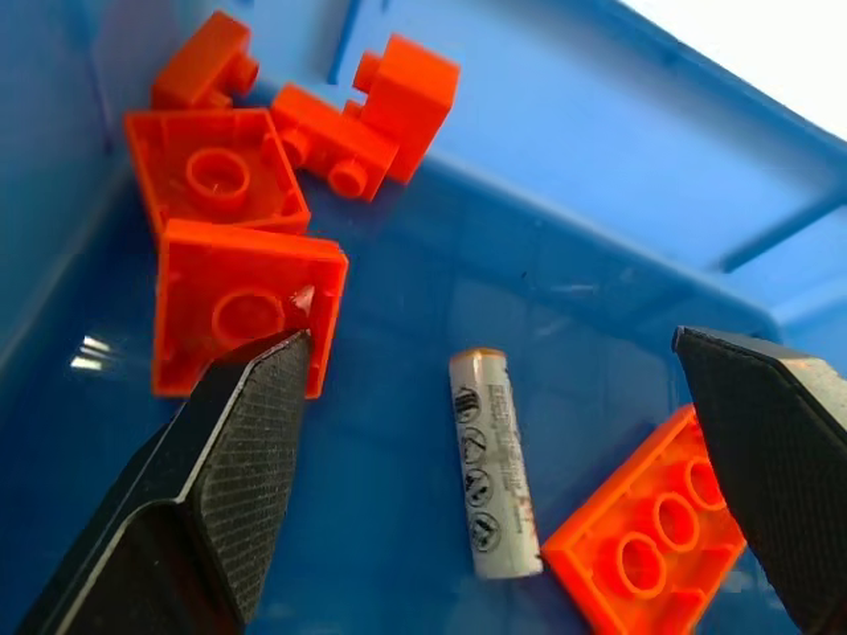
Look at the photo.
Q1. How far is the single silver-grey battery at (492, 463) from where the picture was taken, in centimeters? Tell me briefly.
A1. The distance between the lens and the single silver-grey battery at (492, 463) is 12.3 centimeters.

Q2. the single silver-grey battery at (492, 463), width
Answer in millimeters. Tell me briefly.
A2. The physical width of the single silver-grey battery at (492, 463) comes out to 15 millimeters.

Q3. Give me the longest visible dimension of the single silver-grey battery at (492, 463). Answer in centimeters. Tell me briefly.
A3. The actual length of the single silver-grey battery at (492, 463) is close to 5.4 centimeters.

